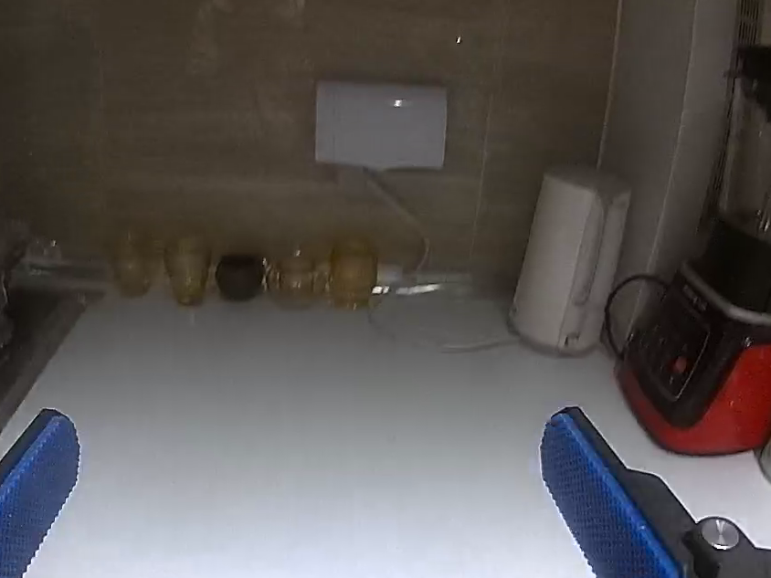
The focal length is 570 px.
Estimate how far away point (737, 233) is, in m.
0.49
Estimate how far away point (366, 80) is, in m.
0.79
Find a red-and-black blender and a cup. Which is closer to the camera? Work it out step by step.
Red-and-black blender: pixel (712, 362), depth ≈ 49.8 cm
Cup: pixel (184, 254), depth ≈ 81.2 cm
Depths: 49.8 < 81.2
Closer to the camera: red-and-black blender
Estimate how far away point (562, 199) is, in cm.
68.4
